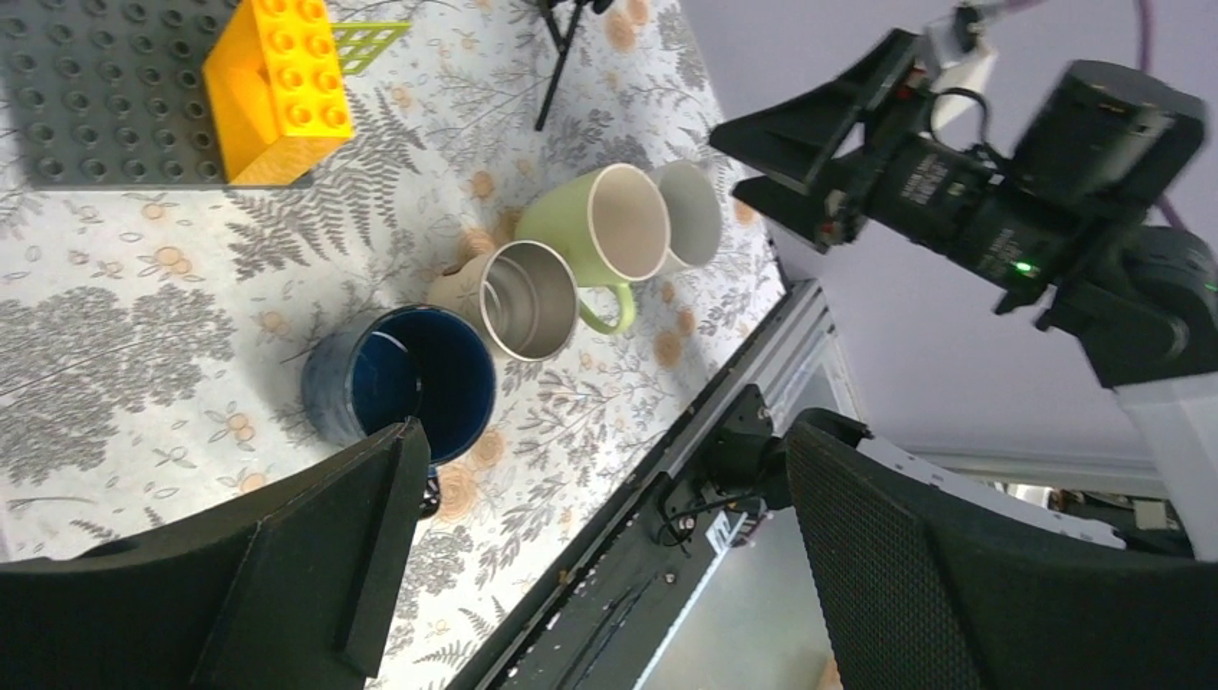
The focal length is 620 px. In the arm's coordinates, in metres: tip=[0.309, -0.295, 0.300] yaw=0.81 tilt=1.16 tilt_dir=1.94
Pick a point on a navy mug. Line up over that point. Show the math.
Navy mug: pixel (404, 365)
Spot straight below the gripper: (263, 420)
Offset right in the image ≈ 0.081 m
Offset up in the image ≈ 0.035 m
Image right, in the arm's axes = (cos(yaw), sin(yaw)) = (cos(0.81), sin(0.81)) = (0.689, 0.724)
Image up, in the arm's axes = (-sin(yaw), cos(yaw)) = (-0.724, 0.689)
Move = offset right * image right + offset up * image up = 0.081 * (0.689, 0.724) + 0.035 * (-0.724, 0.689) = (0.030, 0.083) m
New position = tip + move = (0.309, -0.295) + (0.030, 0.083) = (0.339, -0.212) m
Length of the move = sqrt(0.030^2 + 0.083^2) = 0.088 m
Already lined up (within 0.02 m)? 0.088 >= 0.02, so no
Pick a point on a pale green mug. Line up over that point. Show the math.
Pale green mug: pixel (615, 226)
Spot straight below the gripper: (263, 420)
Offset right in the image ≈ 0.214 m
Offset up in the image ≈ 0.145 m
Image right, in the arm's axes = (cos(yaw), sin(yaw)) = (cos(0.81), sin(0.81)) = (0.689, 0.724)
Image up, in the arm's axes = (-sin(yaw), cos(yaw)) = (-0.724, 0.689)
Move = offset right * image right + offset up * image up = 0.214 * (0.689, 0.724) + 0.145 * (-0.724, 0.689) = (0.042, 0.255) m
New position = tip + move = (0.309, -0.295) + (0.042, 0.255) = (0.351, -0.040) m
Length of the move = sqrt(0.042^2 + 0.255^2) = 0.258 m
Already lined up (within 0.02 m)? 0.258 >= 0.02, so no
